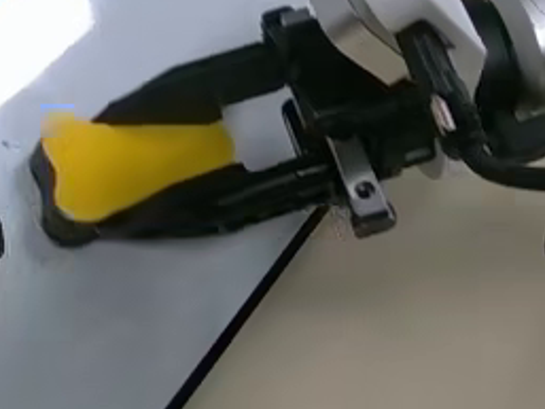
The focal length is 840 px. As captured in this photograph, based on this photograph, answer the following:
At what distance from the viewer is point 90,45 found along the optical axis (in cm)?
31.1

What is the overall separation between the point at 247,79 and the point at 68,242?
82 mm

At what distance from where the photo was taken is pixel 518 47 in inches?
10.45

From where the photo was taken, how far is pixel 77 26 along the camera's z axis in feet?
1.017

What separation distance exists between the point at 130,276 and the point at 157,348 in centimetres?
2.7

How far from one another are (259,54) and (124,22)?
7.4 centimetres

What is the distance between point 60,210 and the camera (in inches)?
10.83

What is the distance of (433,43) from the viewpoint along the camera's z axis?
22.7 cm

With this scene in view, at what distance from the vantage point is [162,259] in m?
0.302

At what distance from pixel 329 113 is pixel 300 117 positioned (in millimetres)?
18

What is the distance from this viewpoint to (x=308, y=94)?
0.265 meters

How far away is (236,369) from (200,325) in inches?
0.82

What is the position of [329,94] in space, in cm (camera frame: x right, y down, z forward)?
(1.8, -3.5, 26.5)

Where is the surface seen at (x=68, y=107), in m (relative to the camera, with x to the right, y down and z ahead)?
(-0.074, -0.036, 0.298)

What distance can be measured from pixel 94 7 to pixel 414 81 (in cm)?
13.4

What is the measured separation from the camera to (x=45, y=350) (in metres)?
0.269

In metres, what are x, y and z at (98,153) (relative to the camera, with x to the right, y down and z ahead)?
(-0.060, -0.018, 0.284)

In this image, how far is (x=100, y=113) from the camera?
0.956ft
